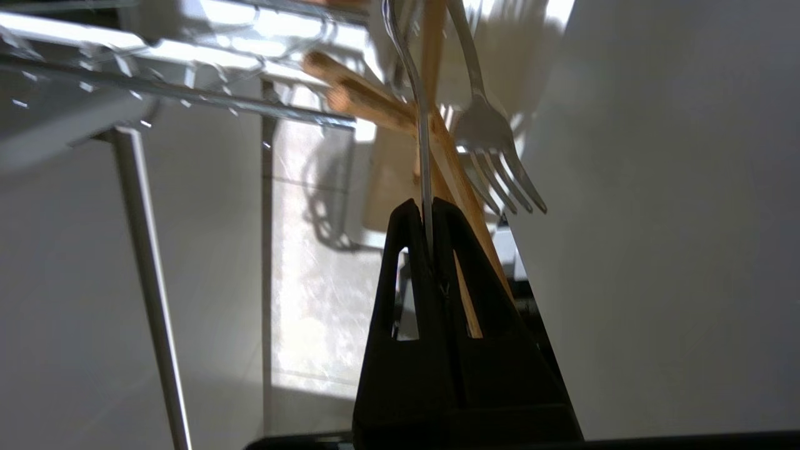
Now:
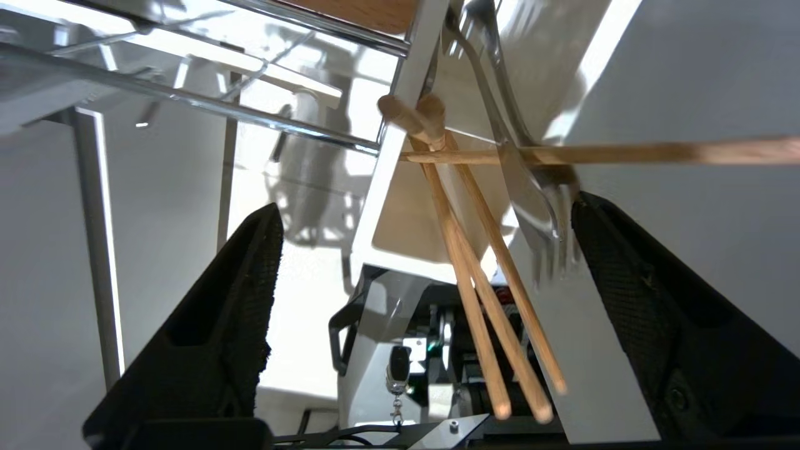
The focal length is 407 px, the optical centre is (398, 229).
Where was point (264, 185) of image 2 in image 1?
[303, 195]
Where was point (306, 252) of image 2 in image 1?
[349, 259]
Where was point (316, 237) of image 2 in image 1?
[357, 244]
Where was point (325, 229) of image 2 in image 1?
[361, 234]
